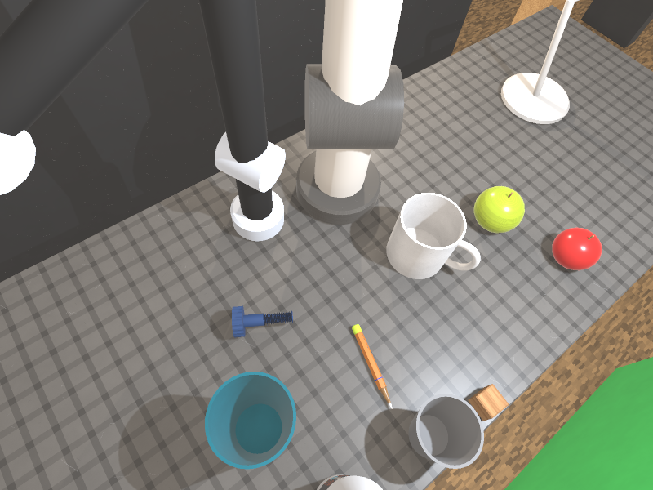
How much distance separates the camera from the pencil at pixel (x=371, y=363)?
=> 20.6 inches.
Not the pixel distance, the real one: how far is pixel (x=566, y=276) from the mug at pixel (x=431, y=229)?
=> 8.2 inches.
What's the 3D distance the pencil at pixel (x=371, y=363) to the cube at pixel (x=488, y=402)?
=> 5.6 inches.
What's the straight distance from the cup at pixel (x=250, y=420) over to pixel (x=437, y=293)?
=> 11.7 inches.
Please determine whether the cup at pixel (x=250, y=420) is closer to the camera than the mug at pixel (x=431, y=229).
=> Yes.
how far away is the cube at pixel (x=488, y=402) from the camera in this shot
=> 19.4 inches.
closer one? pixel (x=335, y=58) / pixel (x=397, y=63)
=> Pixel (x=335, y=58).
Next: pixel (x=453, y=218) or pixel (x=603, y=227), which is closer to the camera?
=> Pixel (x=453, y=218).
